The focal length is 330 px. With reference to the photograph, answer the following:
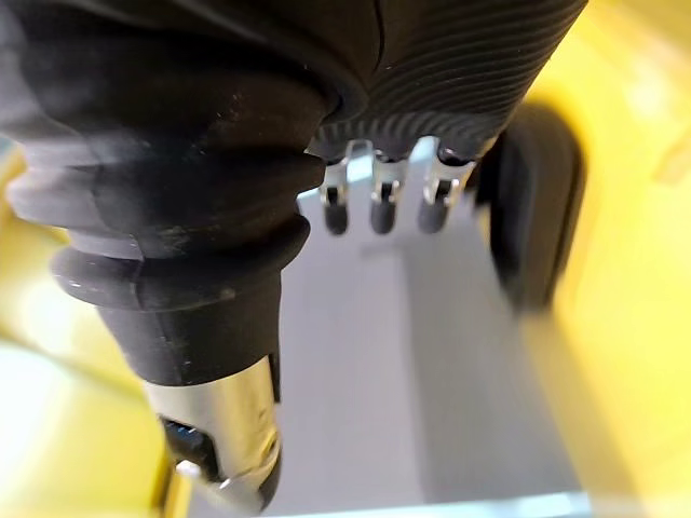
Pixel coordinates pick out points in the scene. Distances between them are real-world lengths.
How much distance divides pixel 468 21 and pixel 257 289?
2.75 inches

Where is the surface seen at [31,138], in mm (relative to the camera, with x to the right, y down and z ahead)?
(-45, -20, 48)

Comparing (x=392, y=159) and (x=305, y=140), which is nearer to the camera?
(x=305, y=140)

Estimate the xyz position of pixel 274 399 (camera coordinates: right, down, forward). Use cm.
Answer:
(-2.0, 4.2, 10.8)

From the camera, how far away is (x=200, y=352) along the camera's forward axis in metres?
0.073

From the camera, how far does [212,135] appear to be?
0.164 feet

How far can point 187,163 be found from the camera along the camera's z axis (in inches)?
1.98

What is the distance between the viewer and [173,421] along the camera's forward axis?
8.5 cm

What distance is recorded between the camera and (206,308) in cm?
6.9

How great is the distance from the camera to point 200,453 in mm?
90

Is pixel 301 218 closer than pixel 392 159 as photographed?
Yes

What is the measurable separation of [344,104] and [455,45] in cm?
2.6

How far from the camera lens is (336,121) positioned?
0.245 ft

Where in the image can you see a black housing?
(536,205)

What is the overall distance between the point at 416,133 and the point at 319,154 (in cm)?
3.5

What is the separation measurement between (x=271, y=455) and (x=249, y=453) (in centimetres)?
1.2

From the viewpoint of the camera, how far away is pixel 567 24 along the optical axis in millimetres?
71

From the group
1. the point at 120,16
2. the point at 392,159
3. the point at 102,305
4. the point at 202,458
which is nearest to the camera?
the point at 120,16
